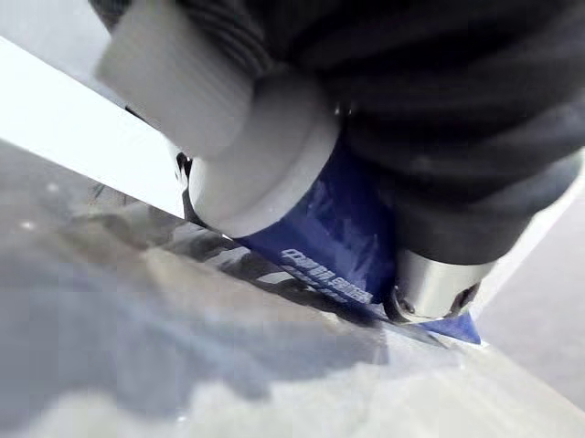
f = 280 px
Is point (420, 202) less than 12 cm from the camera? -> yes
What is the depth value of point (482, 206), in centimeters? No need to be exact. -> 7 cm
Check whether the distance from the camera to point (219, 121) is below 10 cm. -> yes
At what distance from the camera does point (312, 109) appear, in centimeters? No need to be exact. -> 6 cm
